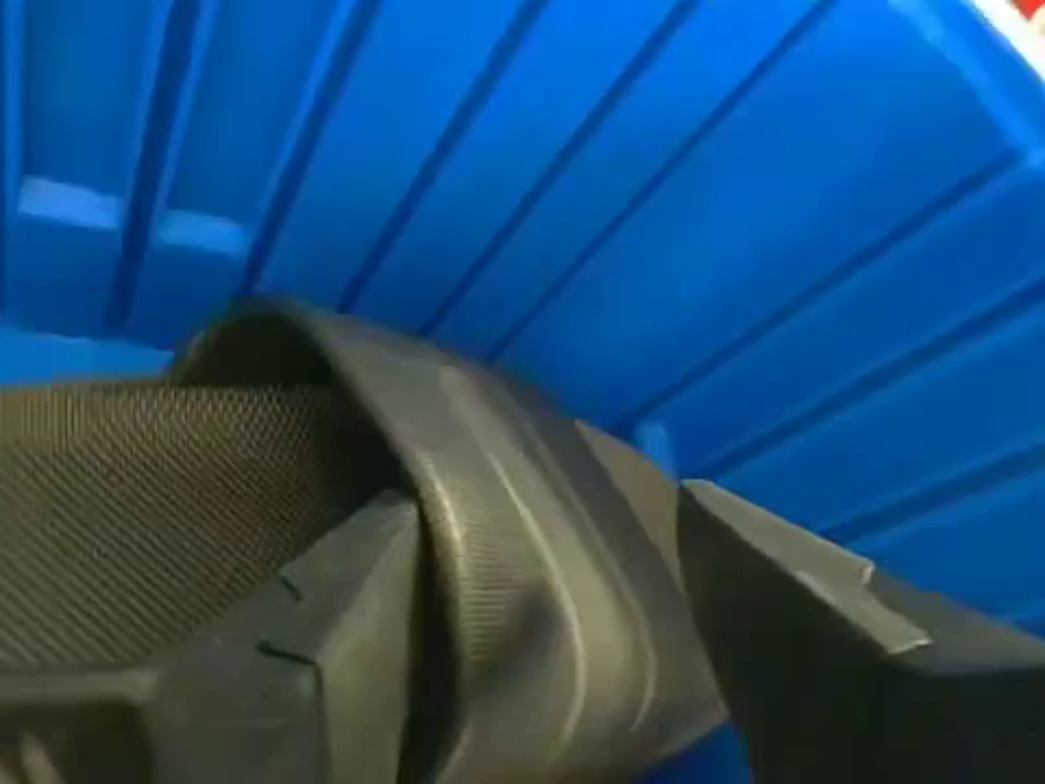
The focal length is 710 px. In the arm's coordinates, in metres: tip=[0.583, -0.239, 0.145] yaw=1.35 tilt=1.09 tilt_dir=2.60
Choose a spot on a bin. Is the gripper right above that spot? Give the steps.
Bin: pixel (763, 216)
Going straight down, the gripper lands at: (550, 522)
Gap right in the image ≈ 0.069 m
Gap up in the image ≈ 0.105 m
Image right, in the arm's axes = (cos(yaw), sin(yaw)) = (cos(1.35), sin(1.35)) = (0.219, 0.976)
Image up, in the arm's axes = (-sin(yaw), cos(yaw)) = (-0.976, 0.219)
Move = gap right × image right + gap up × image up = 0.069 × (0.219, 0.976) + 0.105 × (-0.976, 0.219) = (-0.087, 0.090) m
Goal = tip + move = (0.583, -0.239) + (-0.087, 0.090) = (0.496, -0.149) m
Length of the move = √((-0.087)² + 0.090²) = 0.125 m
Lined up (within 0.02 m)? 0.125 ≥ 0.02, so no
